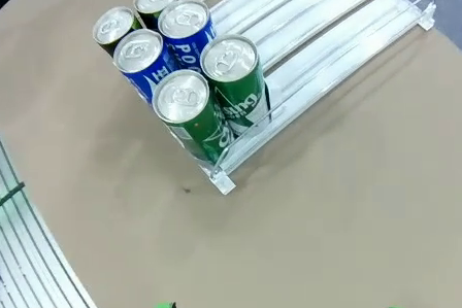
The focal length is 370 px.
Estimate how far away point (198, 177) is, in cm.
44.3
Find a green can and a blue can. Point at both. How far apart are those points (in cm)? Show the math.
Green can: at (230, 63), depth ~ 30.9 cm
Blue can: at (185, 21), depth ~ 32.2 cm
Difference in the image plane ~ 7.2 cm
Depth difference = 32.2 - 30.9 = 1.3 cm
Total distance = sqrt(difference in the image plane**2 + depth difference**2) = sqrt(7.2**2 + 1.3**2) = 7.3 cm
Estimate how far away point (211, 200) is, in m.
0.437
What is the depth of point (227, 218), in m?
0.432
